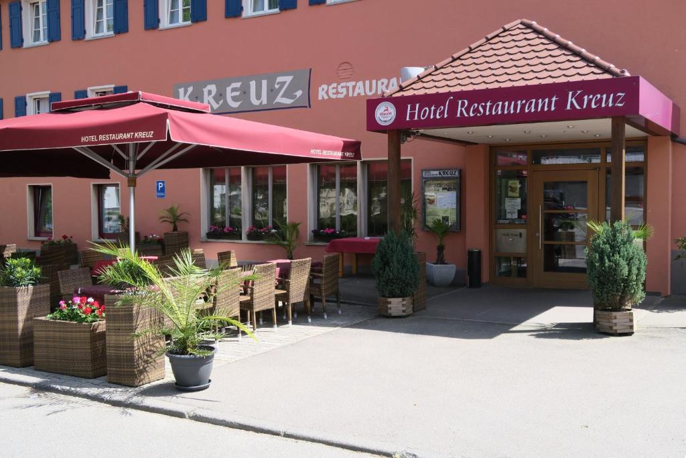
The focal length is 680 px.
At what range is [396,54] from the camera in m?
13.6

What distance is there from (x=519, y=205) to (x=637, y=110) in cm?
468

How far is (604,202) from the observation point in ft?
38.3

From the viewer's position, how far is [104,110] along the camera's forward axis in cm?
783

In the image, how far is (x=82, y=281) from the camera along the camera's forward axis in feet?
29.2

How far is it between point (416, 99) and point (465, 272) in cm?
464

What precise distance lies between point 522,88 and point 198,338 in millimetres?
5096

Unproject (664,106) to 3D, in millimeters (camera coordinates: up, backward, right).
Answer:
(1762, -9758, 4626)

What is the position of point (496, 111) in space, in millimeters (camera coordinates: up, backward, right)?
(1504, -8711, 1972)

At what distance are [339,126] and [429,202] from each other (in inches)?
105

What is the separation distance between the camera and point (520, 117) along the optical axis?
28.1 feet

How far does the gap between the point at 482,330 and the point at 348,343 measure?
1.81 meters

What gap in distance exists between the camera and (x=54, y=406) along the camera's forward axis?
5.95 m

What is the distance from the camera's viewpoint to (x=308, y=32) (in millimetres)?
14688

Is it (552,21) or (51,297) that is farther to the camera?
(552,21)

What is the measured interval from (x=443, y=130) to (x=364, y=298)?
3110 mm

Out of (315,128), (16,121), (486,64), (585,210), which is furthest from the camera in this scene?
(315,128)

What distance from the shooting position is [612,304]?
27.1 feet

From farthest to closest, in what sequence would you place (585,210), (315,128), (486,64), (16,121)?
(315,128) → (585,210) → (486,64) → (16,121)

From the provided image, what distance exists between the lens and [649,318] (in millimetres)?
9266

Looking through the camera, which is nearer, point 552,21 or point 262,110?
point 552,21

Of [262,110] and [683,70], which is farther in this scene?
[262,110]

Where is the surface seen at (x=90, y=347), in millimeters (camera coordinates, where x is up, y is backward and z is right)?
(-1161, -6648, -2476)
